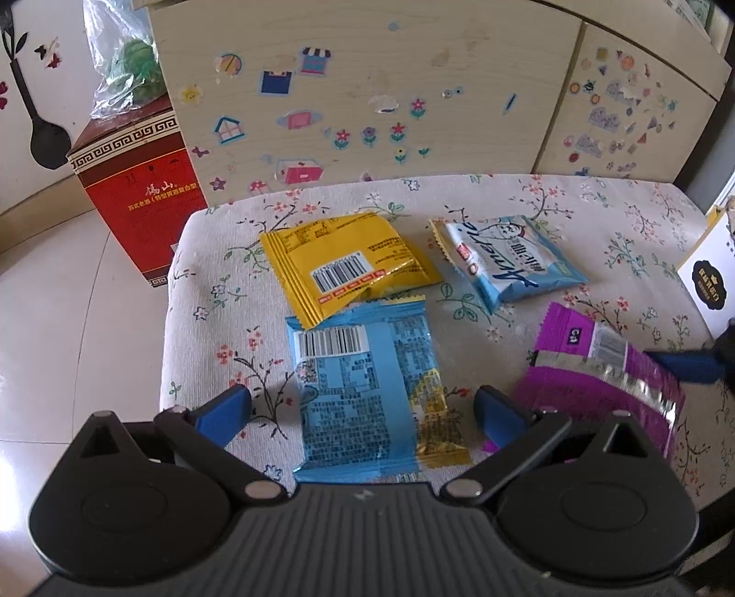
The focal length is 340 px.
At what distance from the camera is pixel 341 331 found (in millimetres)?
151

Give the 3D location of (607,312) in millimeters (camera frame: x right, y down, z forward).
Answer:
(154, 3, 176)

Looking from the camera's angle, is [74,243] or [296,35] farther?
[74,243]

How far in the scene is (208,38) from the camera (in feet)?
0.410

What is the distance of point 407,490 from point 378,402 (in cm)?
6.6

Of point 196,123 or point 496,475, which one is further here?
point 196,123

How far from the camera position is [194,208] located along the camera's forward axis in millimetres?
417

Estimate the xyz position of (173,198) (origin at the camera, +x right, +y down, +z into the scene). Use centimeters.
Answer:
(-25.5, -14.7, 39.3)

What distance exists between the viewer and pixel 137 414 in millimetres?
407

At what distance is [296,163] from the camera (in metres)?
0.213

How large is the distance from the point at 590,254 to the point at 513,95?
125 mm

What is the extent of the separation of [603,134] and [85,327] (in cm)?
79.3

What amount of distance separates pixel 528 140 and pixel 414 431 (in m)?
0.232

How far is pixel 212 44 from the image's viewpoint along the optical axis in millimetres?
129

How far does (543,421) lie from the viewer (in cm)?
8.5

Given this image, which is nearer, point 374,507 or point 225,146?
point 374,507

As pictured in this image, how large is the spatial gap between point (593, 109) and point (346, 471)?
0.307 meters

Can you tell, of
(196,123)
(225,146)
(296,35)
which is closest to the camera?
(296,35)

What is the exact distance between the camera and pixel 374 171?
23.1 centimetres

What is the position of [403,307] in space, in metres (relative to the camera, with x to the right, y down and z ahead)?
(0.019, 0.000, 0.166)

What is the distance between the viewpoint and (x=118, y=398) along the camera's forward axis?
0.417m

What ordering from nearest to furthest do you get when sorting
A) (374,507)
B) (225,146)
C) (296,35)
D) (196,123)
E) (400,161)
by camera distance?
(374,507)
(296,35)
(196,123)
(225,146)
(400,161)

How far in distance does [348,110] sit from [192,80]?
97 millimetres
